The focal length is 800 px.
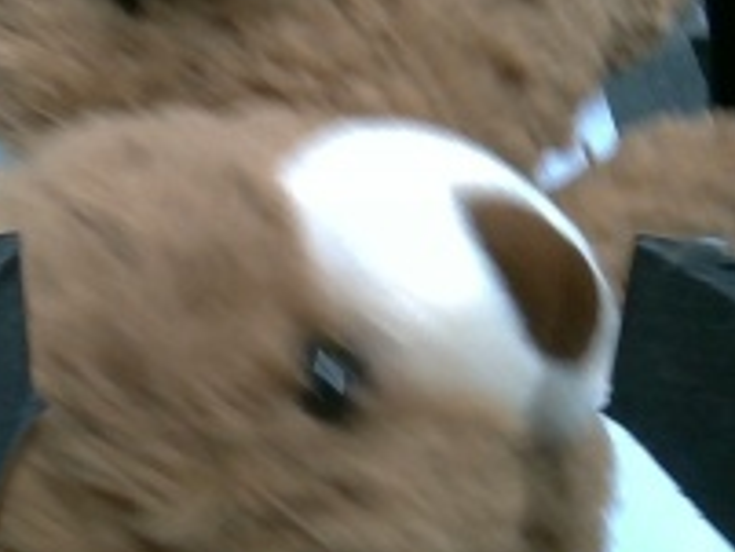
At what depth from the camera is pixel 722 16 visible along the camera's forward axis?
0.392 m

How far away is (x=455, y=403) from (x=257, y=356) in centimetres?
2.8

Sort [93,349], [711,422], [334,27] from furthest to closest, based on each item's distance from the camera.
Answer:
[334,27], [93,349], [711,422]

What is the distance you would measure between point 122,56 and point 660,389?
0.414 ft

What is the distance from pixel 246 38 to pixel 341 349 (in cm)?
8.2

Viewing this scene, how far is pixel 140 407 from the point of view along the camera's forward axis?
10.7cm

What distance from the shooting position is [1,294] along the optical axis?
0.080 metres

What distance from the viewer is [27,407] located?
0.289ft

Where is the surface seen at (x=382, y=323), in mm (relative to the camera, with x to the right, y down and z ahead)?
(2, 6, 112)

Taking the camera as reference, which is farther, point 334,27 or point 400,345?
point 334,27

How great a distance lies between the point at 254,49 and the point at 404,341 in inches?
3.16

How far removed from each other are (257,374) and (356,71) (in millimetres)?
79

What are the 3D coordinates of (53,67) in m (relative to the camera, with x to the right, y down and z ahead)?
(-0.068, -0.045, 0.162)

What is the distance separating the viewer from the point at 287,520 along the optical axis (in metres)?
0.105

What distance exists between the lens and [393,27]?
0.543ft

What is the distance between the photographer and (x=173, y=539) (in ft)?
0.340

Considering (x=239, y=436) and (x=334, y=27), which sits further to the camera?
(x=334, y=27)

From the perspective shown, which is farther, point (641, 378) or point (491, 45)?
point (491, 45)

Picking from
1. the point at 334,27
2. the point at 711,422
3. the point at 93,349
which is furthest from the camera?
the point at 334,27

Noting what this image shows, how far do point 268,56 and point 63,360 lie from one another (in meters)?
0.084

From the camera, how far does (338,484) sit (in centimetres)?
10.7

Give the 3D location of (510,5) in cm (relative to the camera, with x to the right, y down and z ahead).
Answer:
(3.1, -5.9, 17.6)

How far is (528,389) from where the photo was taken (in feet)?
0.369
